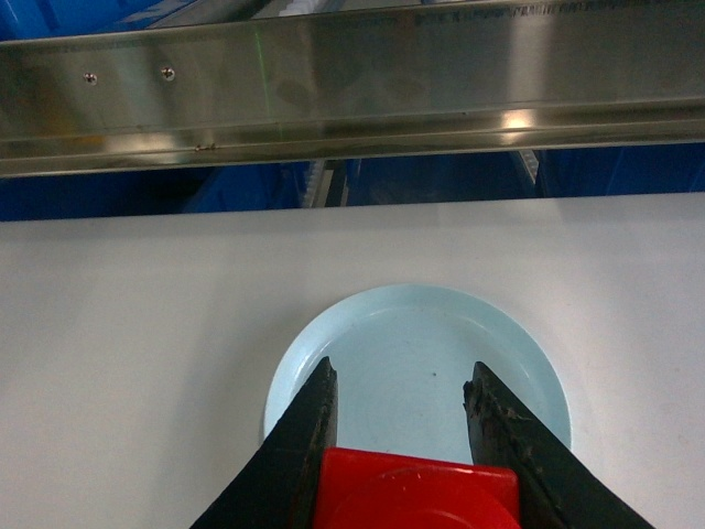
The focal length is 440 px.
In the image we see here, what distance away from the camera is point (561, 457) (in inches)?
2.69

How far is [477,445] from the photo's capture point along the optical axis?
0.290 ft

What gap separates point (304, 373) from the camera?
30.3 cm

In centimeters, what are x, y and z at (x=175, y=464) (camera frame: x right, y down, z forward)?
(-11.7, 12.2, 28.1)

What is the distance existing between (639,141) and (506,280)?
13.7 centimetres

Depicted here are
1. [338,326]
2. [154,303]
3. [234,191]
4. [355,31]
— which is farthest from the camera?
[234,191]

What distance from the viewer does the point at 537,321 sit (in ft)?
1.064

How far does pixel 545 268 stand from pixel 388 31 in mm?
215

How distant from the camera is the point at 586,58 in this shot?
277mm

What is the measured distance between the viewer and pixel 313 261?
1.262 feet

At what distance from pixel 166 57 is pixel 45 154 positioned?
0.155 meters

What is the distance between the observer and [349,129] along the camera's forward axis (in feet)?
1.078

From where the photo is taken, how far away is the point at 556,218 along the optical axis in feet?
1.285

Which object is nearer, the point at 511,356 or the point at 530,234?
the point at 511,356

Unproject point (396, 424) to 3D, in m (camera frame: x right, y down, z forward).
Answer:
(0.024, 0.096, 0.281)

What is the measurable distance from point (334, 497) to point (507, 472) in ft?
0.093

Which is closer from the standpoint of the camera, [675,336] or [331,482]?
[331,482]

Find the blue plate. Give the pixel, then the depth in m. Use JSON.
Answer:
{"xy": [518, 365], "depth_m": 0.295}
